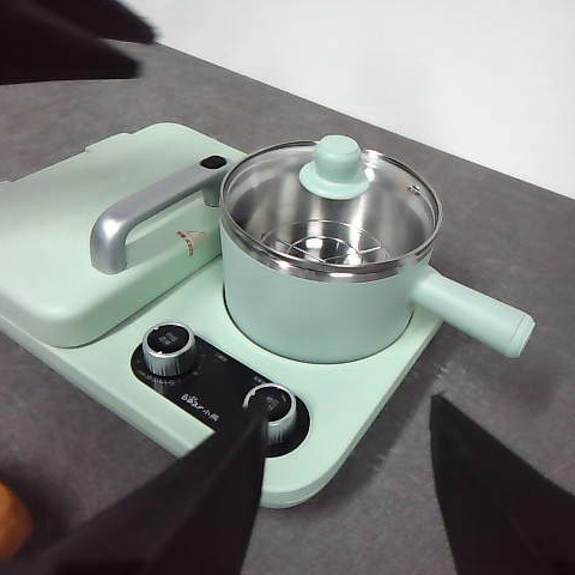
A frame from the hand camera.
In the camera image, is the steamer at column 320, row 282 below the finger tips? No.
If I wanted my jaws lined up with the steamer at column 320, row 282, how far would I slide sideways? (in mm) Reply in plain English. To be in line with the steamer at column 320, row 282, the fingertips should slide 17 millimetres left.
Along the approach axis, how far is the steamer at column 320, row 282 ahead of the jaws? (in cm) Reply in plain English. Looking down the gripper's axis, the fingertips are behind the steamer at column 320, row 282 by 20.8 centimetres.
